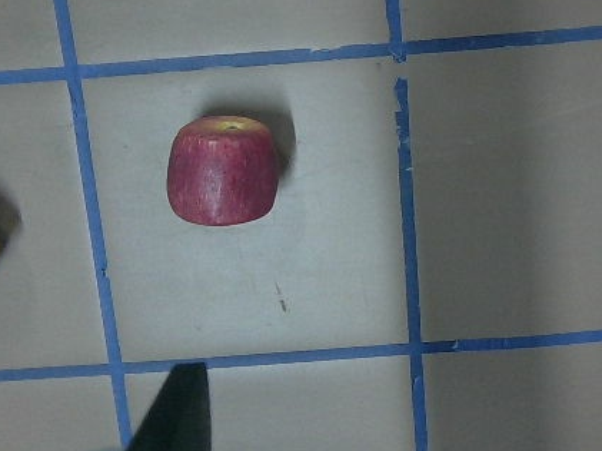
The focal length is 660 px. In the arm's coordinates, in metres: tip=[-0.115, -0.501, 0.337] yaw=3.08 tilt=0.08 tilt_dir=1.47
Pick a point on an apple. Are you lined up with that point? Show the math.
Apple: at (223, 168)
Spot straight below the gripper: (374, 130)
Offset right in the picture ~ -0.101 m
Offset up in the picture ~ -0.016 m
Picture right, in the arm's axes = (cos(yaw), sin(yaw)) = (cos(3.08), sin(3.08)) = (-0.998, 0.062)
Picture up, in the arm's axes = (-sin(yaw), cos(yaw)) = (-0.062, -0.998)
Move = offset right * picture right + offset up * picture up = -0.101 * (-0.998, 0.062) + (-0.016) * (-0.062, -0.998) = (0.102, 0.010) m
Goal = tip + move = (-0.115, -0.501) + (0.102, 0.010) = (-0.013, -0.491) m
Length of the move = sqrt(0.102**2 + 0.010**2) = 0.102 m
Lined up (within 0.02 m)? 0.102 >= 0.02, so no
